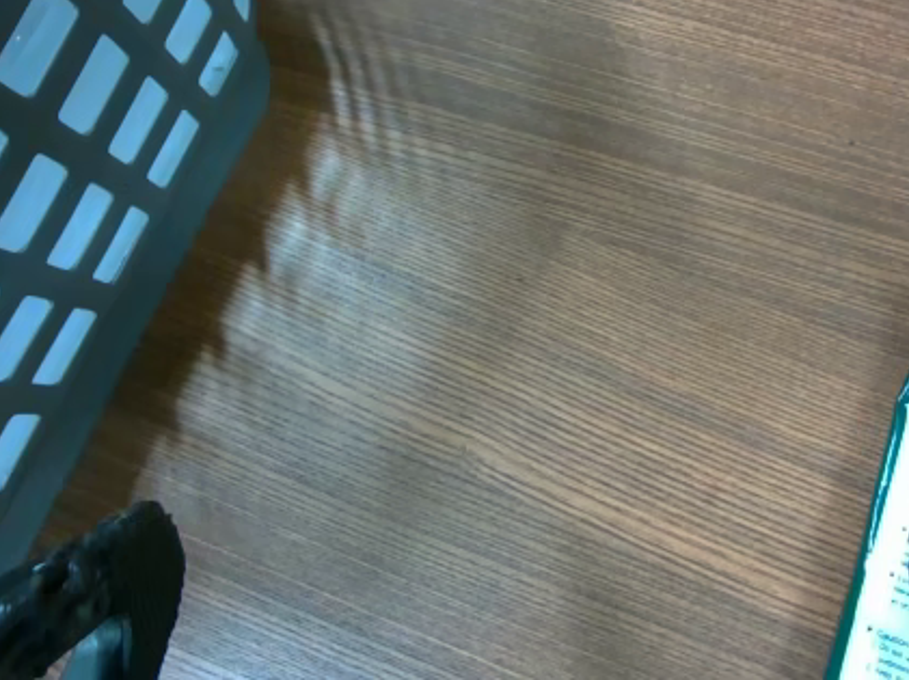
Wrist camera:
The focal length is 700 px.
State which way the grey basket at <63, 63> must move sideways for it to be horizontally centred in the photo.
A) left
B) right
B
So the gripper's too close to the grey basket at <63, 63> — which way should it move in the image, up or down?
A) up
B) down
B
